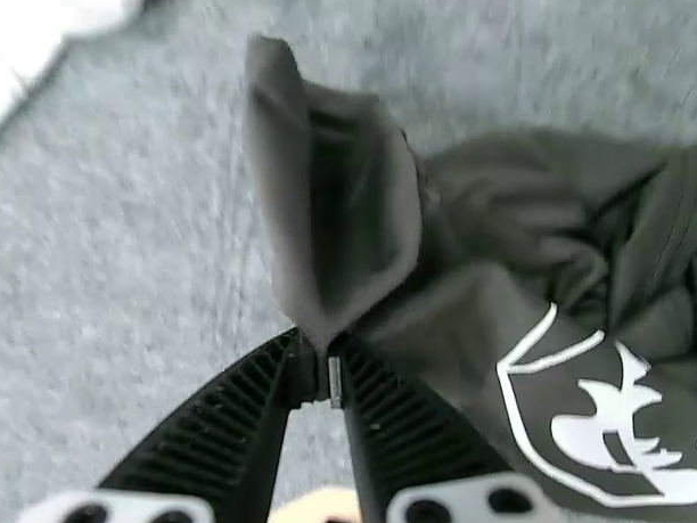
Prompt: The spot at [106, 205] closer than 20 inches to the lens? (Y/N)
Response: Y

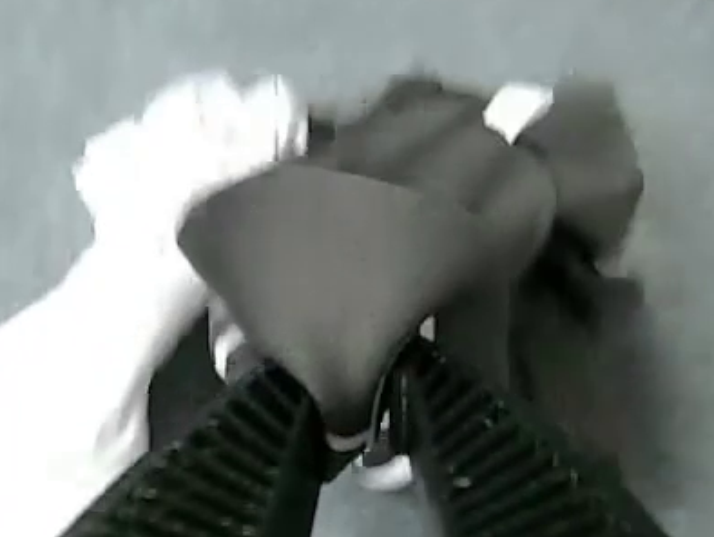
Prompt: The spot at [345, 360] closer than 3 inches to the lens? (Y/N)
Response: N

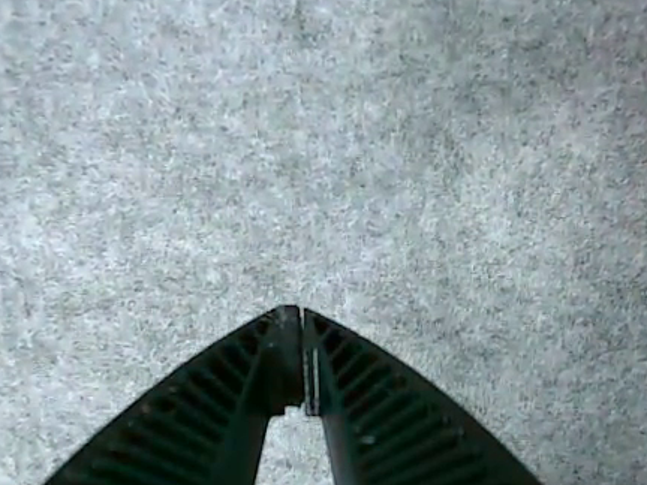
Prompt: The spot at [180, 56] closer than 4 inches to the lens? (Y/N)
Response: N

